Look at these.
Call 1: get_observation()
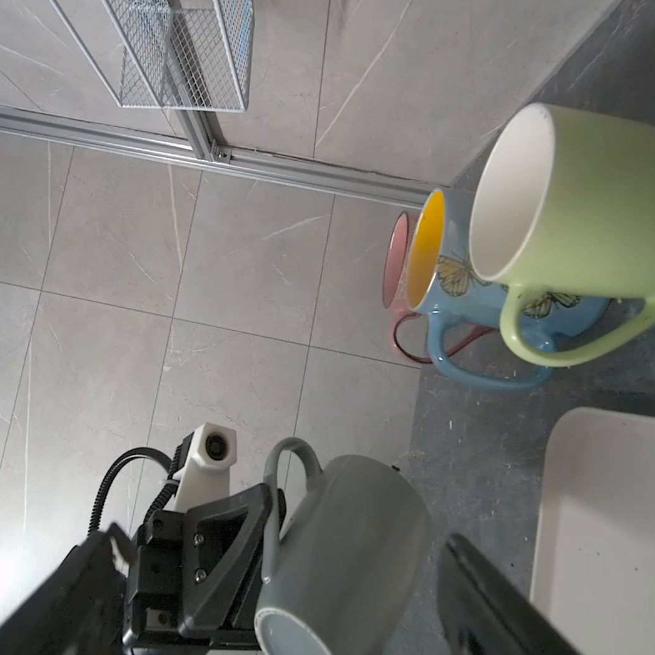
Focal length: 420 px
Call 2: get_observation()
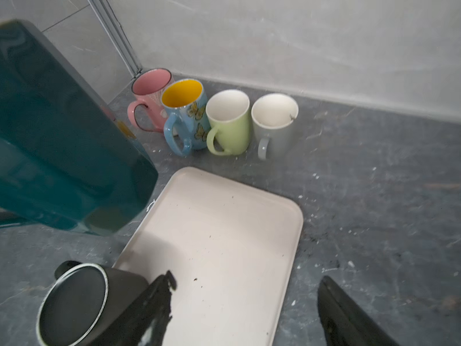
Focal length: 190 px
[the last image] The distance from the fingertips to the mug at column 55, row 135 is 11.9 cm.
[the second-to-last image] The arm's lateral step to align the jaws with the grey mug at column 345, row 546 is 3.8 cm to the right.
